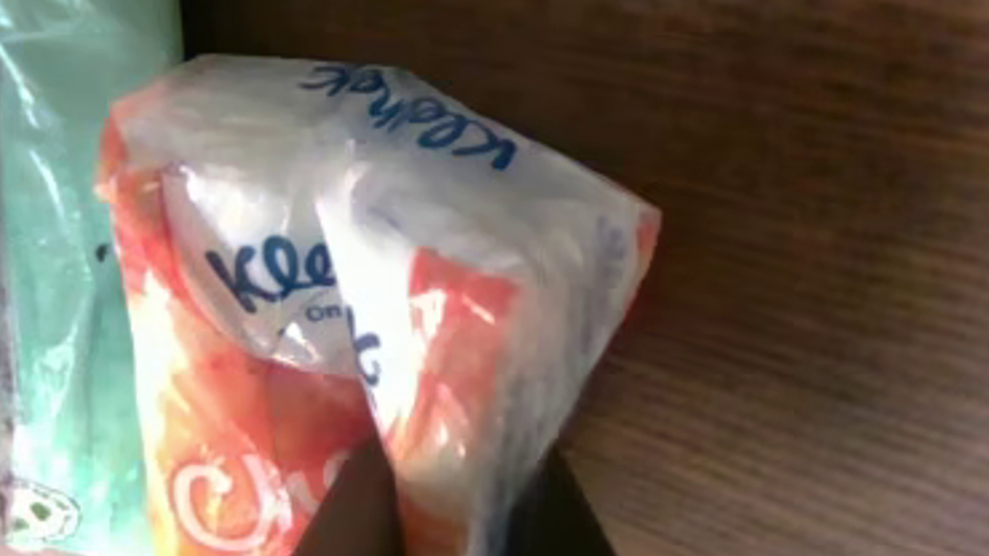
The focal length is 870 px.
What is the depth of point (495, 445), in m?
0.07
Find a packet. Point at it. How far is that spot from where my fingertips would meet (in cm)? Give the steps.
Where the fingertips would meet: at (442, 486), depth ~ 9.5 cm
Packet: at (383, 263), depth ~ 6.8 cm
Forward = object depth - fingertip depth = 6.8 - 9.5 = -2.7 cm
Right of the fingertips ~ -0.5 cm
Down from the fingertips ~ -2.7 cm
Total distance = sqrt(forward**2 + right**2 + down**2) = sqrt((-2.7)**2 + (-0.5)**2 + (-2.7)**2) = 3.9 cm
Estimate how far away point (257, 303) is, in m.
0.08
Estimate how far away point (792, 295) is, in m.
0.08
